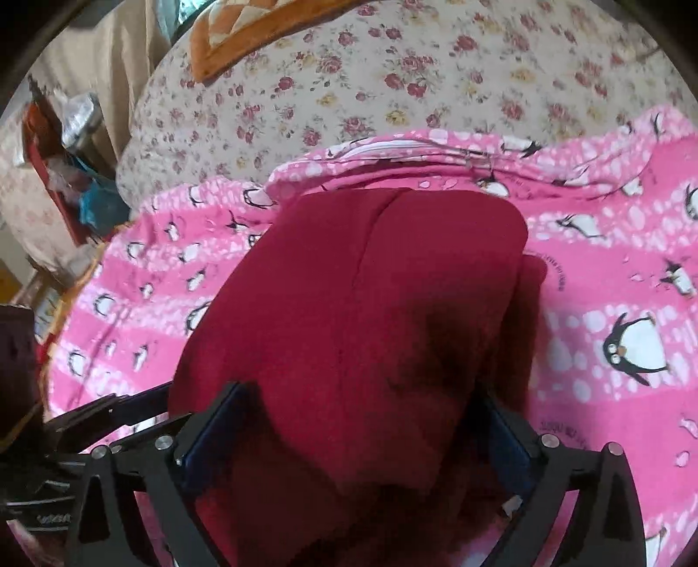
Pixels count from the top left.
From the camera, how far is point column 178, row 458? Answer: about 6 centimeters
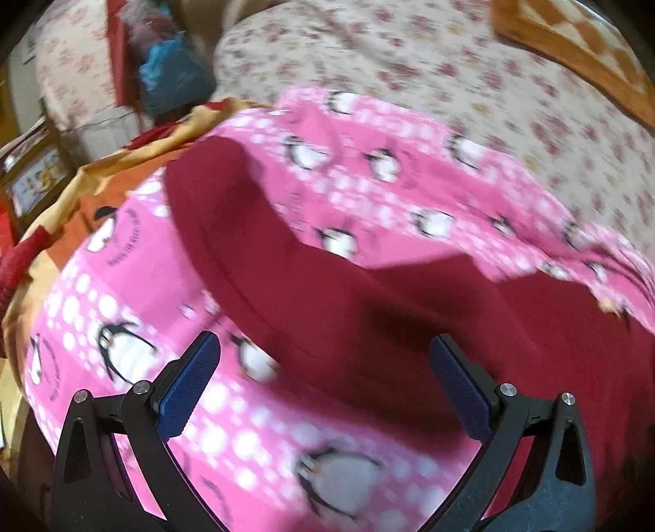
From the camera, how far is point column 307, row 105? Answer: about 32 centimeters
